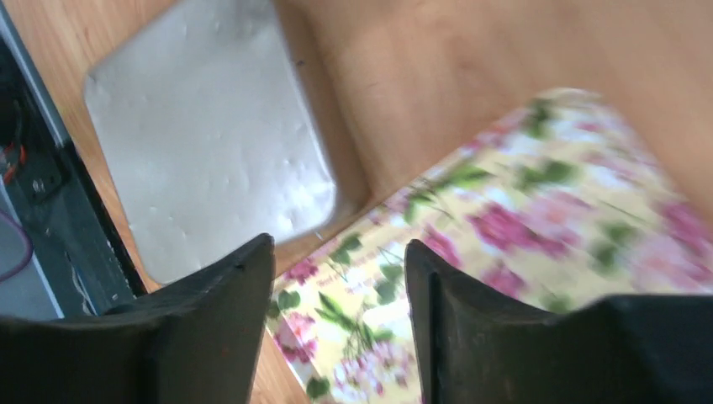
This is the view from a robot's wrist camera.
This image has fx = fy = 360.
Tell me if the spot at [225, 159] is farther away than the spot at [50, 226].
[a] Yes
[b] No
[b]
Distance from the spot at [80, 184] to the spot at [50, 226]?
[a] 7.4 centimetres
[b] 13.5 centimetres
[a]
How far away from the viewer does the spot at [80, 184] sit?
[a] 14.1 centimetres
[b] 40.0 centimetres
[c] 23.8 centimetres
[b]
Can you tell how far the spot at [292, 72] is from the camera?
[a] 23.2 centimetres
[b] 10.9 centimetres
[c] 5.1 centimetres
[a]
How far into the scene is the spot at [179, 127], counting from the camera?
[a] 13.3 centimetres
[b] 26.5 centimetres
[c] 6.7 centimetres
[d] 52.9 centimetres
[b]
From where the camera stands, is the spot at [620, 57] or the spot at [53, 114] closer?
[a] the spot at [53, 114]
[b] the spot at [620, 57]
[b]
